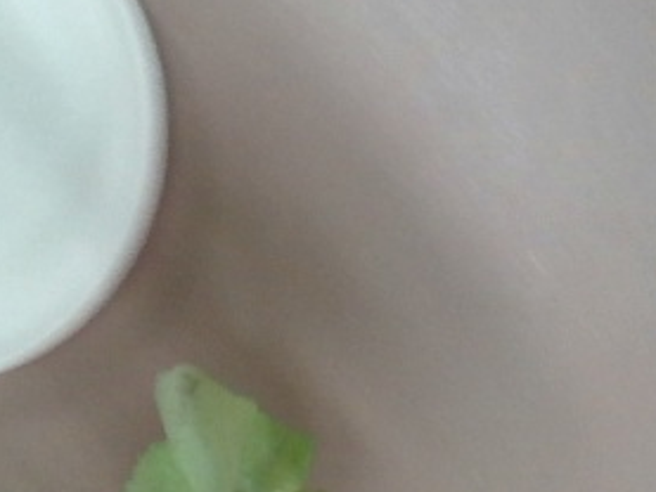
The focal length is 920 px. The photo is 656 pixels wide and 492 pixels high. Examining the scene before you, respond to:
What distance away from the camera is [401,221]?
340mm

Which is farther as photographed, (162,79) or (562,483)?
(562,483)

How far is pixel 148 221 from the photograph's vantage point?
13.21 inches

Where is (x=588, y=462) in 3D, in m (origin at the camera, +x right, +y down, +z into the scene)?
(0.100, 0.083, 0.354)

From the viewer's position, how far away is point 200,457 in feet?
0.550

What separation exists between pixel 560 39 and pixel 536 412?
0.139m

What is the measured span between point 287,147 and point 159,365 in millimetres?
98

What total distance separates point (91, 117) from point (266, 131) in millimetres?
63

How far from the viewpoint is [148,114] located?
317 millimetres

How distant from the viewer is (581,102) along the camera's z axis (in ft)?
1.083

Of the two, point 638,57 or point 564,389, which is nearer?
point 638,57

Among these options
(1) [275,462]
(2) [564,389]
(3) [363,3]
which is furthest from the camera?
(2) [564,389]

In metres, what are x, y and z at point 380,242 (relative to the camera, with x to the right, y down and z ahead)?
(0.019, -0.001, 0.342)

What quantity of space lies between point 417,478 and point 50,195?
178 millimetres

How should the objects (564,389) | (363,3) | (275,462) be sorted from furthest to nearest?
(564,389), (363,3), (275,462)

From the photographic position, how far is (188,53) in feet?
1.089

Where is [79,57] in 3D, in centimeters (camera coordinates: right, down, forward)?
(-8.9, -6.7, 32.4)

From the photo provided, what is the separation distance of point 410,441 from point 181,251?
4.51 inches

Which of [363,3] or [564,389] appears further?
[564,389]

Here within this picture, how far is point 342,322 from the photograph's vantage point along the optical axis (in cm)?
34.8

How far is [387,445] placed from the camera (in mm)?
356

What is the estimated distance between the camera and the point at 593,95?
1.081 feet

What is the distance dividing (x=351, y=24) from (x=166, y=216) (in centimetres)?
9.8
